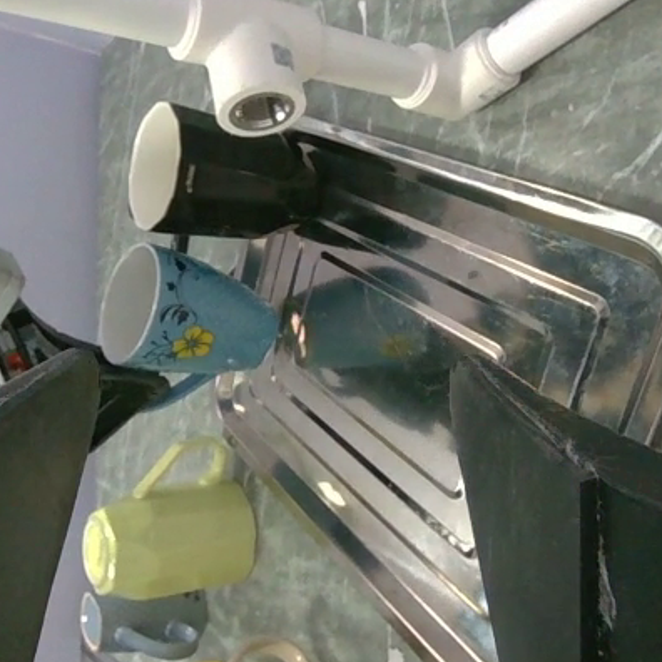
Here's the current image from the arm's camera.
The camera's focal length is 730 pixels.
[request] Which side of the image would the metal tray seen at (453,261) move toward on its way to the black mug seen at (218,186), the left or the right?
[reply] left
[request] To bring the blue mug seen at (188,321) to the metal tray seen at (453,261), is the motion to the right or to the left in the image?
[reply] right
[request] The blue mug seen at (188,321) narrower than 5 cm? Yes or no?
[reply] No
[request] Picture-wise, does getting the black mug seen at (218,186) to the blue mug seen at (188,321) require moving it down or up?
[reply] down
